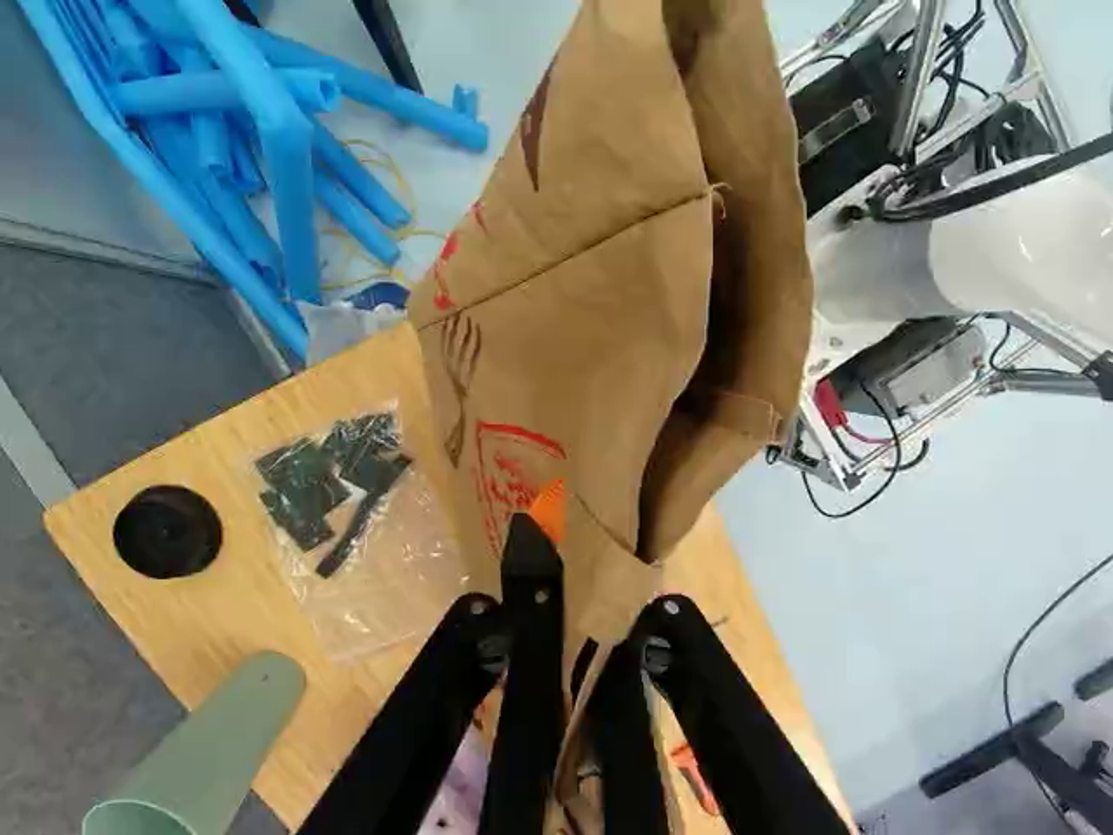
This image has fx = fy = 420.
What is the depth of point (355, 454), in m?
0.394
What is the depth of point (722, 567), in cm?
43.9
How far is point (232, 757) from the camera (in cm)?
31.9
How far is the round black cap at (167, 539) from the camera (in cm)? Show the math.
Real size: about 8.7 cm
Edges: (167, 486), (167, 578)
Apparent size = 578 - 486 = 92 px
Depth = focal length * real size / apparent size = 420 * 8.7 / 92 = 39.7 cm
